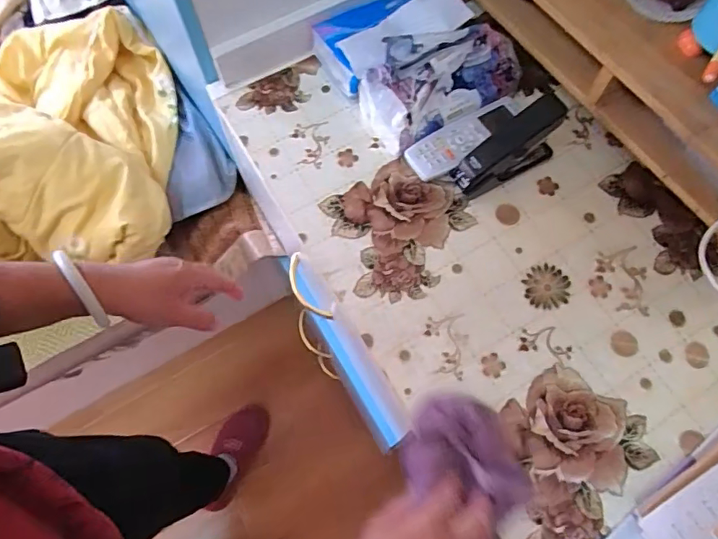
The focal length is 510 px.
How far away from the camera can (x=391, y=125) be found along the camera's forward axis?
0.574 m

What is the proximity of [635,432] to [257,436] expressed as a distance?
0.885 m

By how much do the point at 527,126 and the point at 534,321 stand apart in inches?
7.93

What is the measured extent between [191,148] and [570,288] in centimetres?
60.3

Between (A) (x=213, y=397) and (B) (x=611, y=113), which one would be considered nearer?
(B) (x=611, y=113)

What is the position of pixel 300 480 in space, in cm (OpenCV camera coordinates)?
(-13.1, 47.0, 112.7)

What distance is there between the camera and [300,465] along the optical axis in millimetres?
1137

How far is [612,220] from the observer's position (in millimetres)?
568

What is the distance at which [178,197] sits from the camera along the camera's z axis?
2.570 feet

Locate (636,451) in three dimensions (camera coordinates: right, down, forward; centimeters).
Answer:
(26.0, 17.1, 47.6)

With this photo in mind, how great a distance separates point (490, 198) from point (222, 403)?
2.872 feet

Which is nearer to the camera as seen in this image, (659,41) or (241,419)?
(659,41)

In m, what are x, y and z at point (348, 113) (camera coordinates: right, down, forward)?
(-0.013, -0.191, 0.618)

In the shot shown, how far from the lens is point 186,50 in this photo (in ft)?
2.654

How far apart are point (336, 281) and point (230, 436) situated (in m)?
0.781

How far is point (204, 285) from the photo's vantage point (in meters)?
0.494

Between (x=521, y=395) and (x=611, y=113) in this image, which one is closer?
(x=521, y=395)

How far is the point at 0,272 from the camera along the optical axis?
0.381 metres

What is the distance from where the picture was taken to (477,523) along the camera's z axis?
415 mm

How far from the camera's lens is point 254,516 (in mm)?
1102

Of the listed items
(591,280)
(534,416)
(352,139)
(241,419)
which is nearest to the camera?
(534,416)

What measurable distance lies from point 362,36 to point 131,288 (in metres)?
0.381

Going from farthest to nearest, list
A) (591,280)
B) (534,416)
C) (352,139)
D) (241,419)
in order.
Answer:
(241,419) → (352,139) → (591,280) → (534,416)
